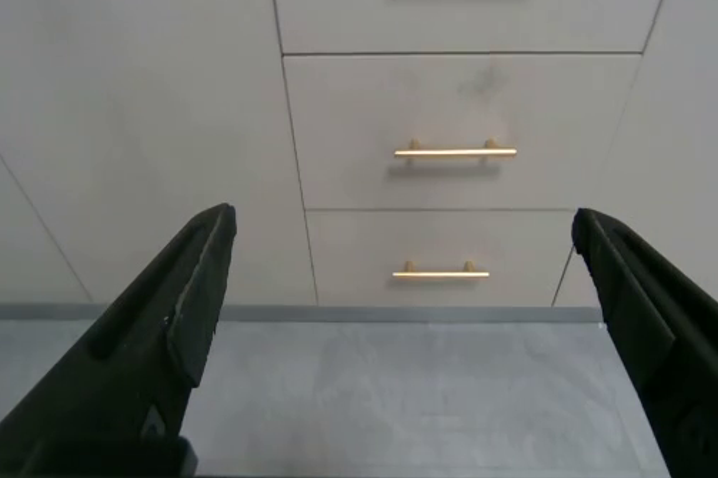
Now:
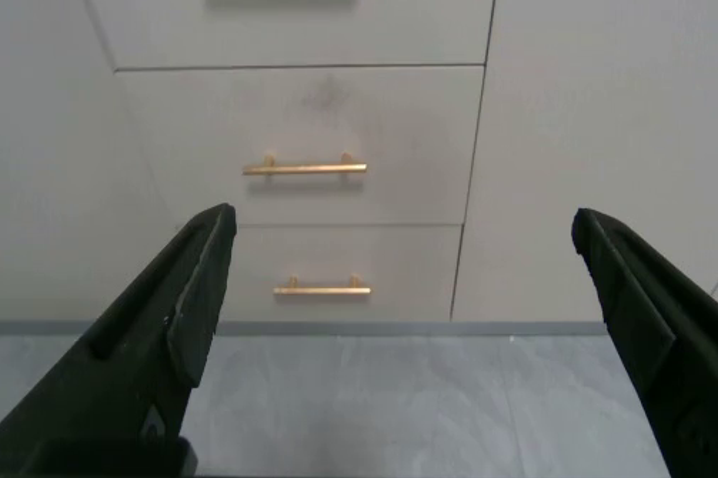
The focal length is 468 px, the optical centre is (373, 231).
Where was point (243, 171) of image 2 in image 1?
[394, 154]
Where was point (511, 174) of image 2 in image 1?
[643, 160]
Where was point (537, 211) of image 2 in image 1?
[659, 197]
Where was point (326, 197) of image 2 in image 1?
[461, 182]
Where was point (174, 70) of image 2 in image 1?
[347, 57]
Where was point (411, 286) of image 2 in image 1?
[521, 271]
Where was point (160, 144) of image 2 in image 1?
[314, 129]
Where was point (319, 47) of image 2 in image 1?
[489, 35]
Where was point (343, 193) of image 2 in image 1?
[478, 178]
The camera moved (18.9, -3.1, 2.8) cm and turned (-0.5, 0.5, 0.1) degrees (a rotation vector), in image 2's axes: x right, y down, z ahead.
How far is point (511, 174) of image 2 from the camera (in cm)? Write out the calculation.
Same point in image 1: (643, 160)
Lens distortion: small
With the camera's turn undone = (643, 160) rotated by (0.5, -0.5, -0.1) degrees = (638, 156)
Shift in x = 638 − 511 = 127 px
Pixels from centre = 638 − 373 = 265 px
Depth = (focal length × move right − pixels from centre × move ahead) ÷ shift = (468 × 18.9 − 265 × 2.8) ÷ 127 = (8845.2 − 742) ÷ 127 = 8103.2 ÷ 127 = 63.8 cm
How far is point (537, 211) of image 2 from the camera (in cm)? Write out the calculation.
Same point in image 1: (659, 197)
Lens distortion: small
With the camera's turn undone = (659, 197) rotated by (0.5, -0.5, -0.1) degrees = (654, 193)
Shift in x = 654 − 537 = 117 px
Pixels from centre = 654 − 373 = 281 px
Depth = (focal length × move right − pixels from centre × move ahead) ÷ shift = (468 × 18.9 − 281 × 2.8) ÷ 117 = (8845.2 − 786.8) ÷ 117 = 8058.4 ÷ 117 = 68.9 cm
